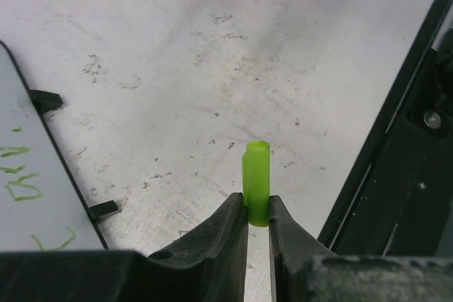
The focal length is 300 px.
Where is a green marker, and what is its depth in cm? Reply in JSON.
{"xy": [257, 156], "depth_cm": 13.2}
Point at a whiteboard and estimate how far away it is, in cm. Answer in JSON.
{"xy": [34, 219], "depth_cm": 24.8}
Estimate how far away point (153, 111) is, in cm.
36.3
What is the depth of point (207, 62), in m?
0.392
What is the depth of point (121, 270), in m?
0.034
